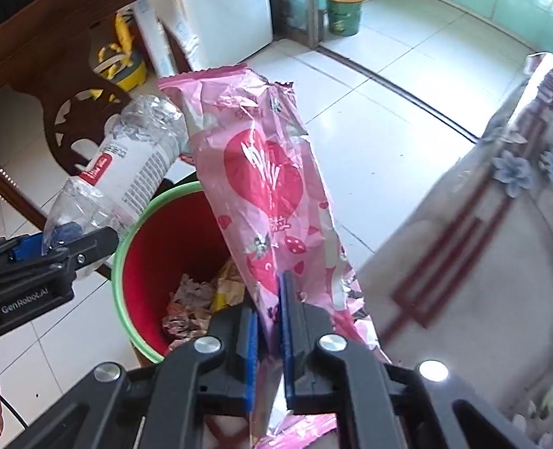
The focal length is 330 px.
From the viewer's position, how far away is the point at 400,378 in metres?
0.071

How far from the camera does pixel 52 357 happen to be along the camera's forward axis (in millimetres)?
949

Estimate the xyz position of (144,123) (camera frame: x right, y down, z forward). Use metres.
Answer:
(-0.092, -0.069, 0.204)

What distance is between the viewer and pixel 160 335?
39.7cm

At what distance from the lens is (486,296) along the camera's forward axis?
0.242 metres

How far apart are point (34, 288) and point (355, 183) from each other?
3.806ft

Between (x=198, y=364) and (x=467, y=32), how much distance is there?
96.98 inches

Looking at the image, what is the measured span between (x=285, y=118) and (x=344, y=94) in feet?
4.743

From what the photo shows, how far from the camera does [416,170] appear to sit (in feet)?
3.906

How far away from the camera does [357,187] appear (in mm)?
1180

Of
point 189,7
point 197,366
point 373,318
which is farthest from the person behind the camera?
point 189,7

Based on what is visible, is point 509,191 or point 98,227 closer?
point 98,227

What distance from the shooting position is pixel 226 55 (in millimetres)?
1499

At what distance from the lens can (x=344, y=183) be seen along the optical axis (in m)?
1.190

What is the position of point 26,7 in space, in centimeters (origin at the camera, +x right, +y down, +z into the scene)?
(-34.2, -28.7, 26.4)

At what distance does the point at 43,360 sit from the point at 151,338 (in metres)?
1.034

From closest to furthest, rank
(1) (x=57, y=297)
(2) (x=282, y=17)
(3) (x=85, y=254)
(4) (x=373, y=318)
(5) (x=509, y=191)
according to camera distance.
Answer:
(1) (x=57, y=297)
(3) (x=85, y=254)
(4) (x=373, y=318)
(5) (x=509, y=191)
(2) (x=282, y=17)

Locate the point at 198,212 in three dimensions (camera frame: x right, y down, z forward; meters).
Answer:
(-0.108, -0.016, 0.444)

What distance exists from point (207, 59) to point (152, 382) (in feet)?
5.391

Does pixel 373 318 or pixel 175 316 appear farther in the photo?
pixel 175 316

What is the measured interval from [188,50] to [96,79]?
0.494 feet

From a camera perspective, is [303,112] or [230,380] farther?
[303,112]

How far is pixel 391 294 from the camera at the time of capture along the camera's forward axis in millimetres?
255
